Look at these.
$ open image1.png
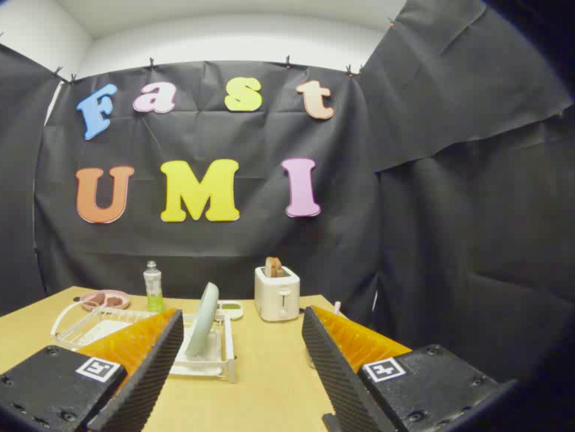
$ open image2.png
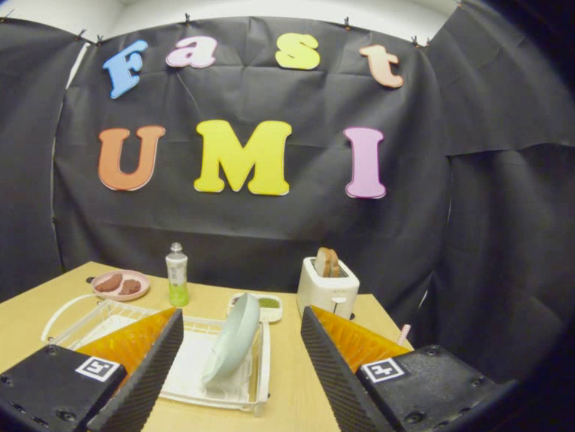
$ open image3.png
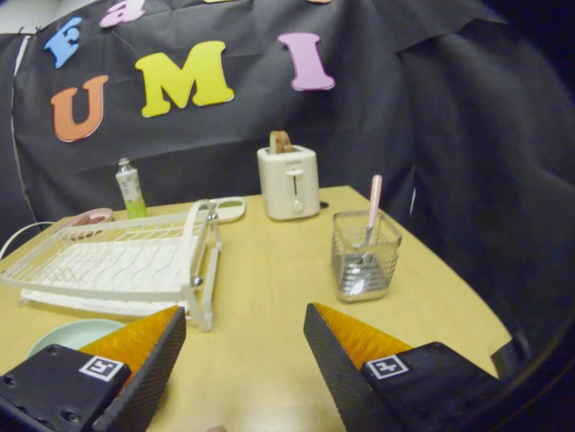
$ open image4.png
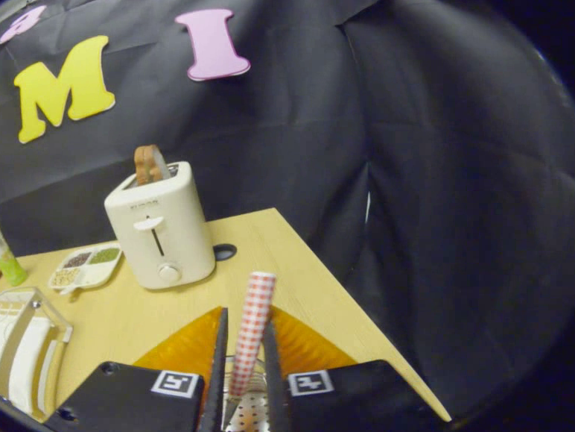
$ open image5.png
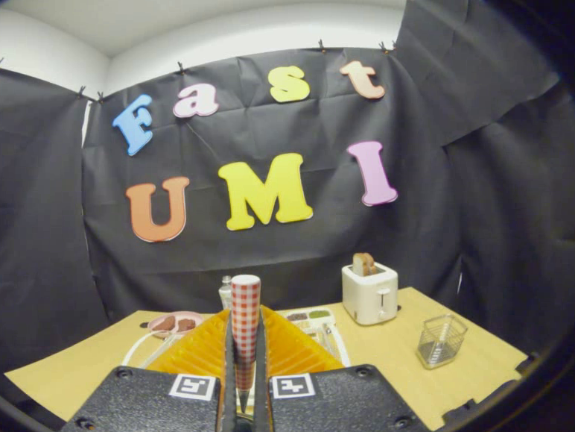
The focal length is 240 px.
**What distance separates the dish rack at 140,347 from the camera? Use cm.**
About 51.4cm from the camera.

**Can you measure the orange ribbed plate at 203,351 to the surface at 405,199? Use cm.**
Around 106.7cm.

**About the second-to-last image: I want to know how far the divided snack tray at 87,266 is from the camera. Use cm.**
Close to 34.1cm.

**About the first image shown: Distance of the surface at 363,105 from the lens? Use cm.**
About 121.8cm from the camera.

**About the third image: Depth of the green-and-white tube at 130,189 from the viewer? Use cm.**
The depth is 54.1cm.

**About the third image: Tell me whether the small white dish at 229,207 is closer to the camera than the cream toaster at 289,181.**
No.

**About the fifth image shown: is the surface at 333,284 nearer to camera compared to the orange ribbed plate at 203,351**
No.

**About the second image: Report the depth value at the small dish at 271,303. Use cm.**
The depth is 71.6cm.

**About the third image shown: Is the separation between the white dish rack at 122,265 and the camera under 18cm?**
No.

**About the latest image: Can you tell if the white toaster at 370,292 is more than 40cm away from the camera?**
Yes.

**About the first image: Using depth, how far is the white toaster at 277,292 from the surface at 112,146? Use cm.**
About 107.5cm, straight-line.

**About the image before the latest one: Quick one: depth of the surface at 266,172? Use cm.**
It's 63.4cm away.

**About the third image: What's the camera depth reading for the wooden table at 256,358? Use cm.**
Somewhere near 21.2cm.

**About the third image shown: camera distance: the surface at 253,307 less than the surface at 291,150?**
Yes.

